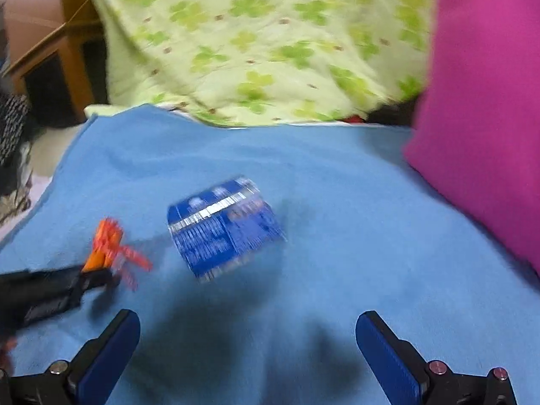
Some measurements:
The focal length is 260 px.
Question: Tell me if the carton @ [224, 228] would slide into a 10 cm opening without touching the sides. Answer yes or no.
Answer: Yes.

